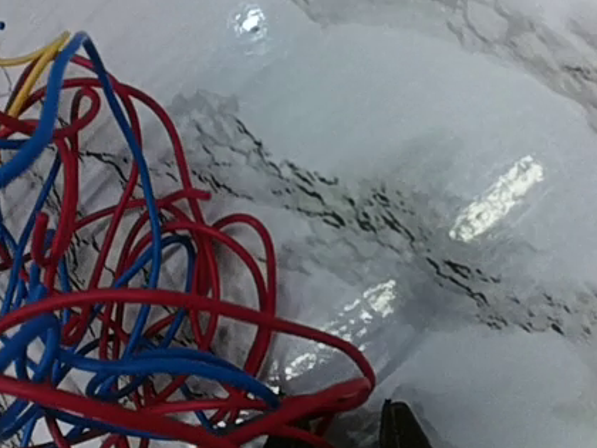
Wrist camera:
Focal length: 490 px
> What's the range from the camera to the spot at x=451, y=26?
10.4 cm
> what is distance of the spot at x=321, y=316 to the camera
10.5 cm
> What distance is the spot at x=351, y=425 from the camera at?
10.1 cm
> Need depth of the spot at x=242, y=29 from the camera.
11.9 cm
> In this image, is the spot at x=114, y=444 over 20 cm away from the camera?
Nope
